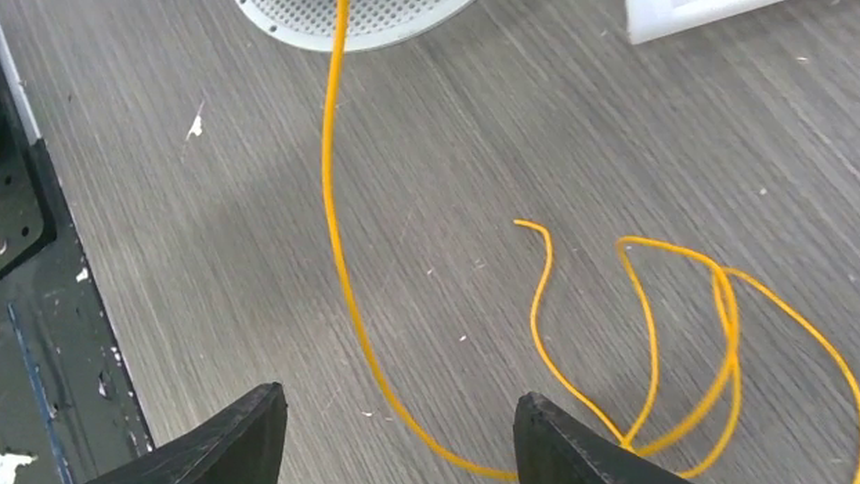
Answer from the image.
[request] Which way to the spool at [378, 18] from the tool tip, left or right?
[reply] left
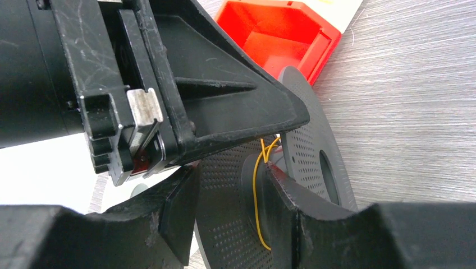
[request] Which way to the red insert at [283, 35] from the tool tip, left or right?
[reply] right
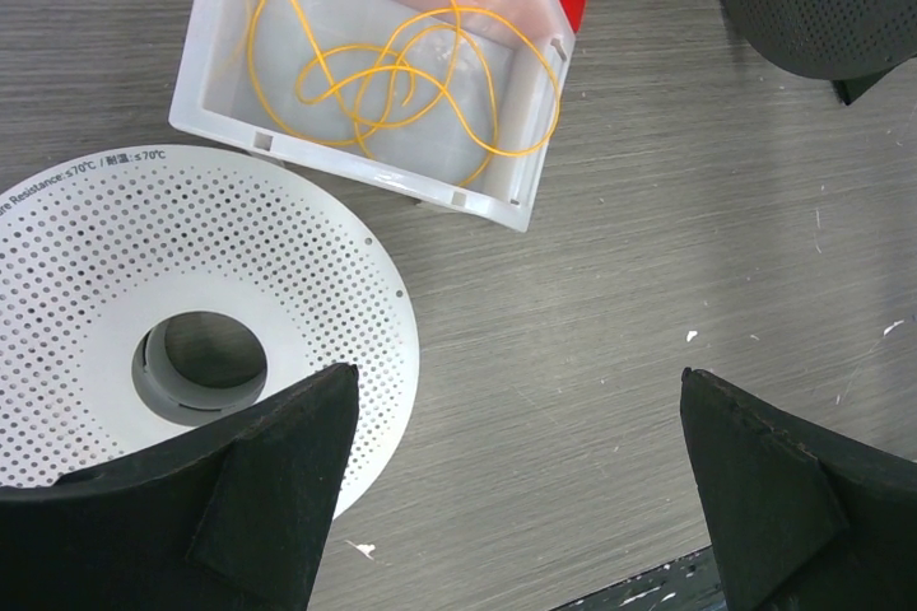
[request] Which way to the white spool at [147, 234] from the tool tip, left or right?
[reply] left
